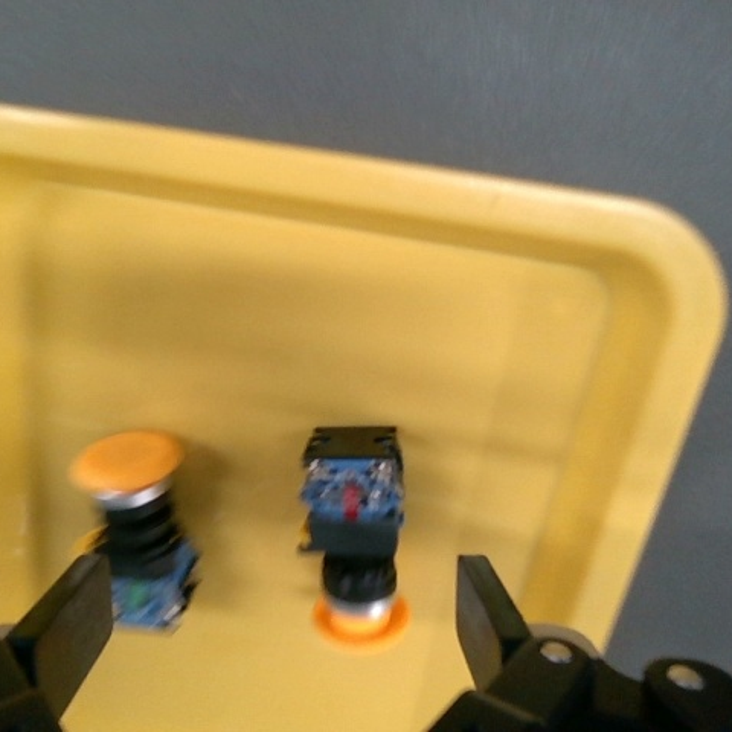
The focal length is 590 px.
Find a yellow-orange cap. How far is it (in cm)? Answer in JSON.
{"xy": [128, 461], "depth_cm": 22.5}
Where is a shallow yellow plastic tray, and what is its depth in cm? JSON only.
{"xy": [226, 293], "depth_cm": 22.2}
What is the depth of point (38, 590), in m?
0.279
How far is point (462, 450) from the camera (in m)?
0.228
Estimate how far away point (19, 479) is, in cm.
25.5
